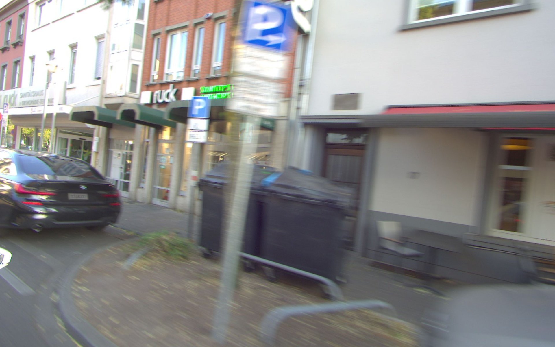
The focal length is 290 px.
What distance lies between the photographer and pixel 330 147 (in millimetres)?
6710

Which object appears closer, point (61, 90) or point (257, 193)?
point (257, 193)

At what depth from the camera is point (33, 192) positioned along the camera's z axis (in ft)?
14.3

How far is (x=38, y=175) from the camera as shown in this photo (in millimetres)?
4562

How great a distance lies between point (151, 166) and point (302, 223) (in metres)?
7.69

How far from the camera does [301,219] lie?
3.83m

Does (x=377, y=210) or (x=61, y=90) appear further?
(x=61, y=90)

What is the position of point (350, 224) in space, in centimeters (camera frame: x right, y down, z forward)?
(98, 57, 390)

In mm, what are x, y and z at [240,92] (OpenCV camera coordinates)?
(-317, -710, 2373)

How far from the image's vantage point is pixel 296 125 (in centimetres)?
694

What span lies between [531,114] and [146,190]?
9942 mm

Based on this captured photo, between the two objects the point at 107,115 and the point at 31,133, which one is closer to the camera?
the point at 107,115

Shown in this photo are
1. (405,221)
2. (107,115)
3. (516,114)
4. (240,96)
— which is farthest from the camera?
(107,115)

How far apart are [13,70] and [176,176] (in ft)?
55.1

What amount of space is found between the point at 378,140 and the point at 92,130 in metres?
12.3

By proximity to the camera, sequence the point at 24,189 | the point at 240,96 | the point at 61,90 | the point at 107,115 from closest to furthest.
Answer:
the point at 240,96, the point at 24,189, the point at 107,115, the point at 61,90

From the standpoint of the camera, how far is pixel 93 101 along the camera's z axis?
12.1 m

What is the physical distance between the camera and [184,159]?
9177 millimetres

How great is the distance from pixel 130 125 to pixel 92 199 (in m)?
5.93

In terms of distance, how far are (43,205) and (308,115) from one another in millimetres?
5301

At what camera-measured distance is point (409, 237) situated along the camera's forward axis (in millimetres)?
5554

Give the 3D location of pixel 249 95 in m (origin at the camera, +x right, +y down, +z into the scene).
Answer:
(-0.24, -0.68, 2.36)

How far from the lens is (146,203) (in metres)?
9.76
